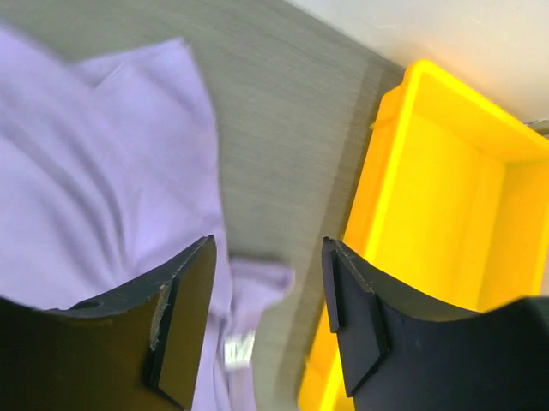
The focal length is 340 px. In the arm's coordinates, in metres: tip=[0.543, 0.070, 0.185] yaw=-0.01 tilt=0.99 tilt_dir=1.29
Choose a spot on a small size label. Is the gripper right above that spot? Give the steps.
Small size label: pixel (238, 346)
Spot straight below the gripper: (204, 236)
Error right in the picture ≈ 0.034 m
Error up in the picture ≈ -0.102 m
Picture right, in the arm's axes = (cos(yaw), sin(yaw)) = (cos(-0.01), sin(-0.01)) = (1.000, -0.010)
Picture up, in the arm's axes = (-sin(yaw), cos(yaw)) = (0.010, 1.000)
Move = error right × picture right + error up × picture up = 0.034 × (1.000, -0.010) + (-0.102) × (0.010, 1.000) = (0.033, -0.102) m
Target = tip + move = (0.543, 0.070) + (0.033, -0.102) = (0.576, -0.032) m
Distance to move = √(0.033² + (-0.102)²) = 0.107 m
Lined up (within 0.02 m)? 0.107 ≥ 0.02, so no
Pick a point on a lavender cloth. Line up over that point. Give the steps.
Lavender cloth: pixel (109, 180)
Spot straight below the gripper: (204, 236)
Error right in the picture ≈ -0.077 m
Error up in the picture ≈ 0.045 m
Picture right, in the arm's axes = (cos(yaw), sin(yaw)) = (cos(-0.01), sin(-0.01)) = (1.000, -0.010)
Picture up, in the arm's axes = (-sin(yaw), cos(yaw)) = (0.010, 1.000)
Move = error right × picture right + error up × picture up = -0.077 × (1.000, -0.010) + 0.045 × (0.010, 1.000) = (-0.077, 0.046) m
Target = tip + move = (0.543, 0.070) + (-0.077, 0.046) = (0.466, 0.116) m
Distance to move = √((-0.077)² + 0.046²) = 0.090 m
Lined up before the move (within 0.02 m)? 0.090 ≥ 0.02, so no
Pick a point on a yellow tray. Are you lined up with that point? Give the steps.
Yellow tray: pixel (449, 216)
Spot straight below the gripper: (204, 236)
Error right in the picture ≈ 0.296 m
Error up in the picture ≈ 0.023 m
Picture right, in the arm's axes = (cos(yaw), sin(yaw)) = (cos(-0.01), sin(-0.01)) = (1.000, -0.010)
Picture up, in the arm's axes = (-sin(yaw), cos(yaw)) = (0.010, 1.000)
Move = error right × picture right + error up × picture up = 0.296 × (1.000, -0.010) + 0.023 × (0.010, 1.000) = (0.296, 0.020) m
Target = tip + move = (0.543, 0.070) + (0.296, 0.020) = (0.839, 0.090) m
Distance to move = √(0.296² + 0.020²) = 0.297 m
Lined up (within 0.02 m)? 0.297 ≥ 0.02, so no
